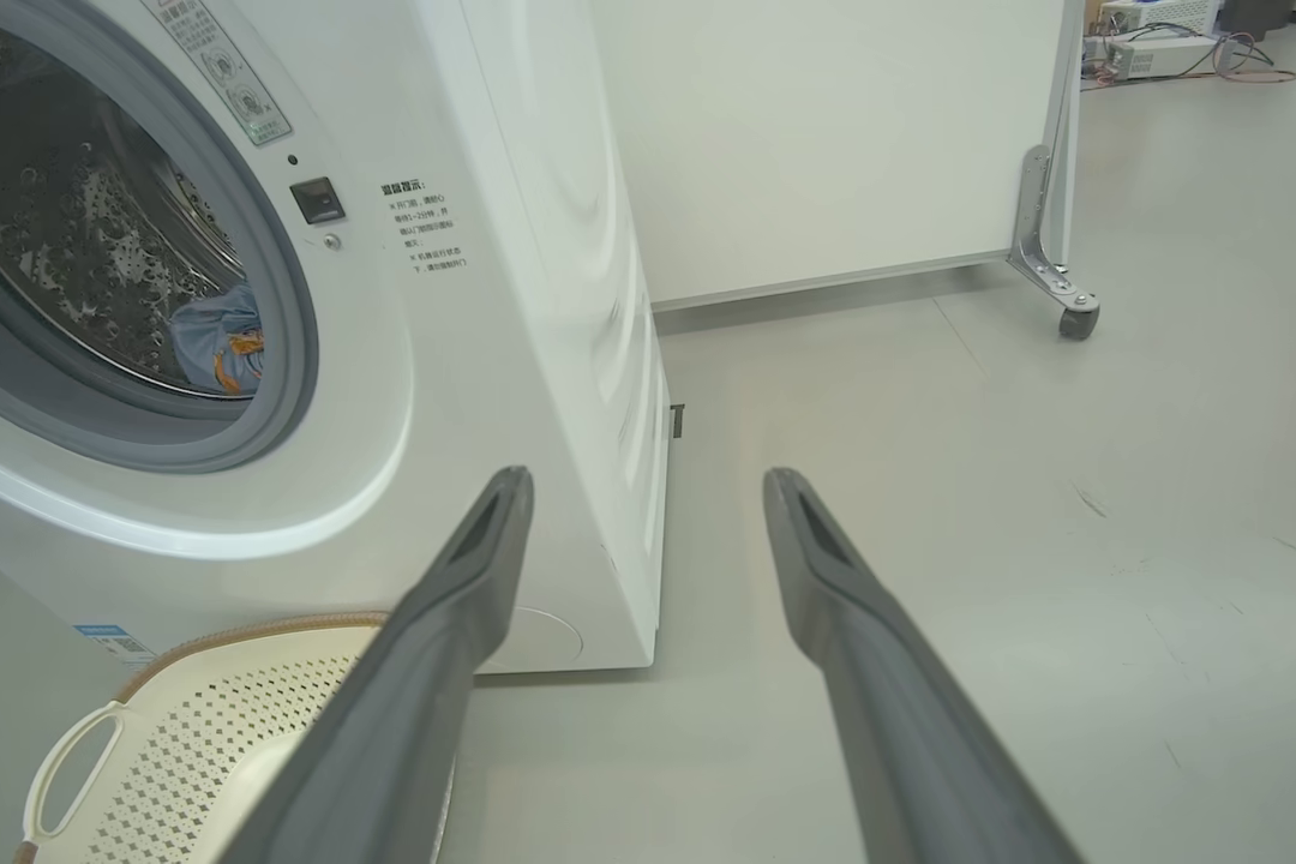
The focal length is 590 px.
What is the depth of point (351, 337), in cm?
36.2
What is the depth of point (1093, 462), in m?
0.668
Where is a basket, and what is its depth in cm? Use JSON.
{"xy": [217, 709], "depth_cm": 56.0}
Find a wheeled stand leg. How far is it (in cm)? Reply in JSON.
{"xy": [1027, 253], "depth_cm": 93.7}
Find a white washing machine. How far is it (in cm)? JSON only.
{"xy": [307, 175], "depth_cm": 30.1}
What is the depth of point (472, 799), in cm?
52.7
